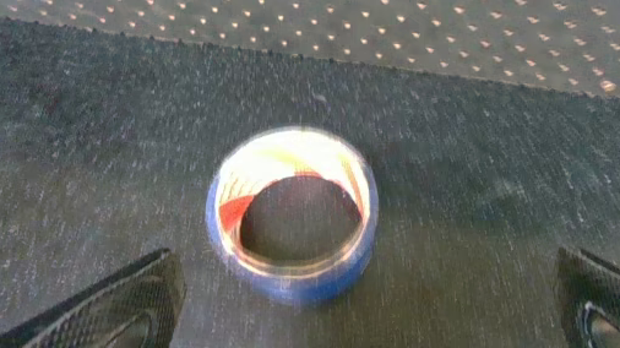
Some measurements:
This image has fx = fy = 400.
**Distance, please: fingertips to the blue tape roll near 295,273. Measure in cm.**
11.1 cm

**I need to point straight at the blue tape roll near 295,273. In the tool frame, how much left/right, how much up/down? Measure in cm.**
3.7 cm to the left, then 8.1 cm down

